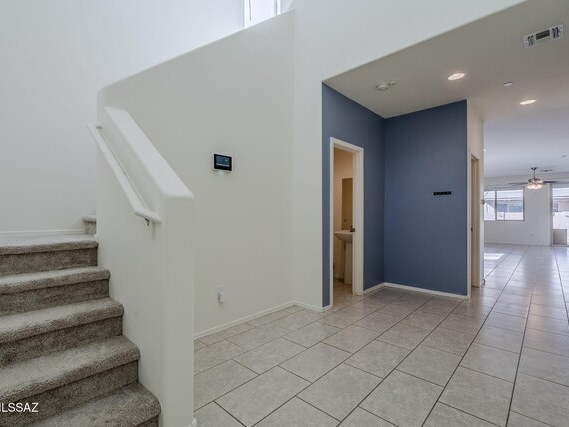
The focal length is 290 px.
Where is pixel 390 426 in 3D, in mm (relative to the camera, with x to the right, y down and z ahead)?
(596, 1208, 1660)

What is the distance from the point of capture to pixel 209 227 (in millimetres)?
2804

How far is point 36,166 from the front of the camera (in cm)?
275

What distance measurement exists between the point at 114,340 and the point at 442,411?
203 cm

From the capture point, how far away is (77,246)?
1978 mm

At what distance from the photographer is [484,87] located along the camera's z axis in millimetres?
3667

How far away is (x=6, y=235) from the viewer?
8.45 feet

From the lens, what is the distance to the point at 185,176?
2622 mm

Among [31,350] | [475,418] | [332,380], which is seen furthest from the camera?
[332,380]

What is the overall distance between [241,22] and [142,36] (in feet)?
6.65

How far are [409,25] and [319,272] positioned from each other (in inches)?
107

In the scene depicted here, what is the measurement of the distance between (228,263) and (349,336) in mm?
1402

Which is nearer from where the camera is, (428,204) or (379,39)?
(379,39)

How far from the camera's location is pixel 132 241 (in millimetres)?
1638

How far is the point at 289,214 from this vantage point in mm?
3714

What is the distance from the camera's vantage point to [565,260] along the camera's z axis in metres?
7.80

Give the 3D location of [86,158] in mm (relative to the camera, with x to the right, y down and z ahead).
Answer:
(-2174, -602, 3043)

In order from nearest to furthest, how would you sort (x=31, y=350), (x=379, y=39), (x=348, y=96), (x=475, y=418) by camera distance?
(x=31, y=350) → (x=475, y=418) → (x=379, y=39) → (x=348, y=96)

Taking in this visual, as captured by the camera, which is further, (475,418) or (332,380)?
(332,380)

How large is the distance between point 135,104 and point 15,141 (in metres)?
1.41

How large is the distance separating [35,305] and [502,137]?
816 centimetres

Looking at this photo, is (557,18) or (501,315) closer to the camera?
(557,18)

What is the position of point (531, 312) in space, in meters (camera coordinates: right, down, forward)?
(2.96, 1.19, 3.61)
